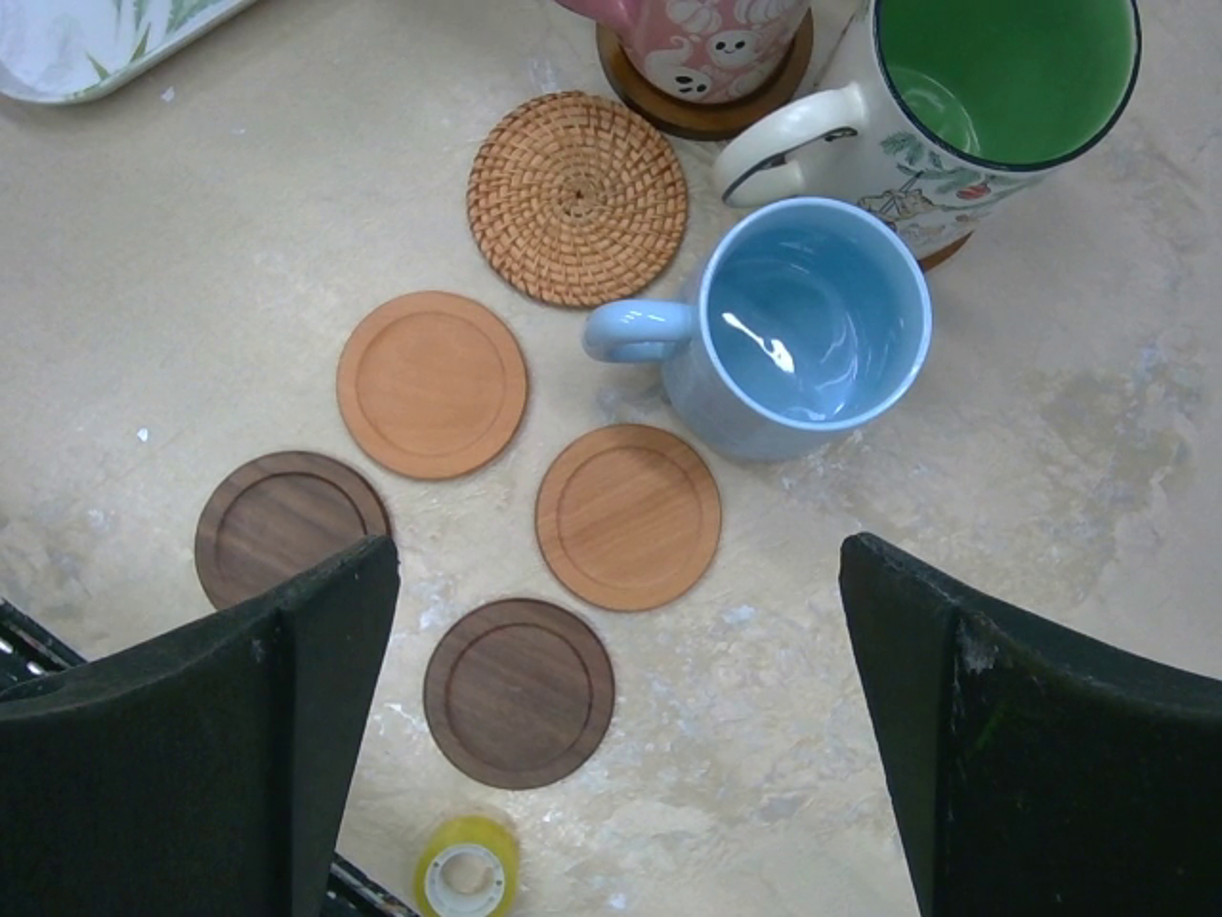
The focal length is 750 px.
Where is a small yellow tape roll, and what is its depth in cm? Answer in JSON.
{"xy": [472, 839], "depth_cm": 34.2}
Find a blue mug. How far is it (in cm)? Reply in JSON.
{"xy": [795, 339], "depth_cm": 36.7}
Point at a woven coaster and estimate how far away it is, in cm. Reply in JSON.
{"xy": [575, 190], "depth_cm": 36.7}
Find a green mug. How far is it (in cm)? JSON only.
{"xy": [951, 104], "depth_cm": 36.0}
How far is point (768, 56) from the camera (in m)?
0.334
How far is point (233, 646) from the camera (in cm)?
9.0
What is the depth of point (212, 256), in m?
0.357
